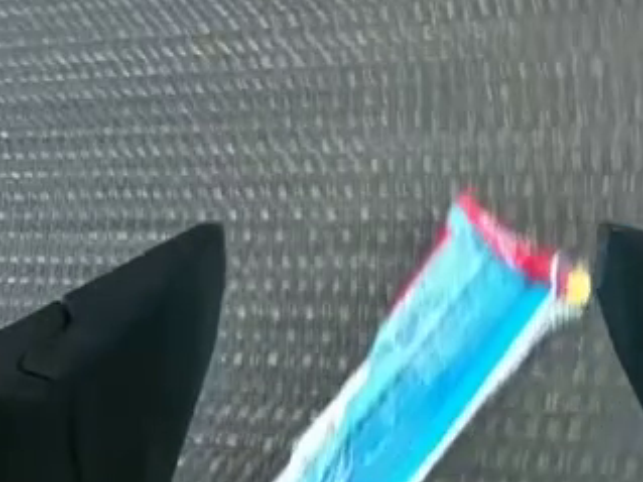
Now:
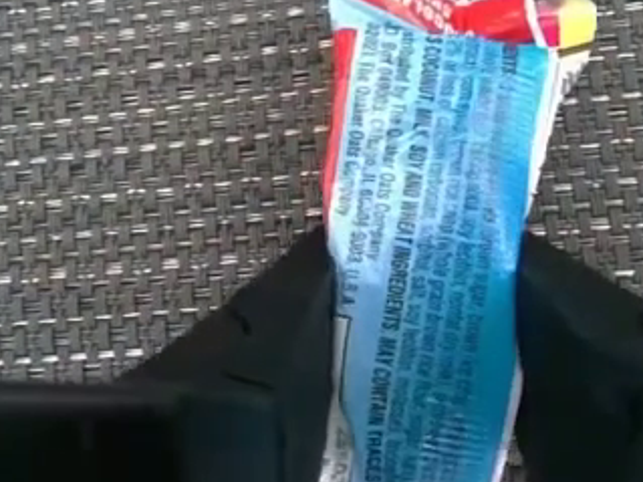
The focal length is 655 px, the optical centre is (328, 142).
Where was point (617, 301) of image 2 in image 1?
on the gripper
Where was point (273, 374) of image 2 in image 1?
on the gripper
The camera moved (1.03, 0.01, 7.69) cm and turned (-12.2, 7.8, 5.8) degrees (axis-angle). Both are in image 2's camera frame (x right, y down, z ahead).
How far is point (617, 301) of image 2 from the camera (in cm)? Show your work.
Match in image 1: it moves with the camera, so can't triangulate
Depth ≈ 7.5 cm
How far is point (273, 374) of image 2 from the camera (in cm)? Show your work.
Match in image 1: it moves with the camera, so can't triangulate
Depth ≈ 6.1 cm
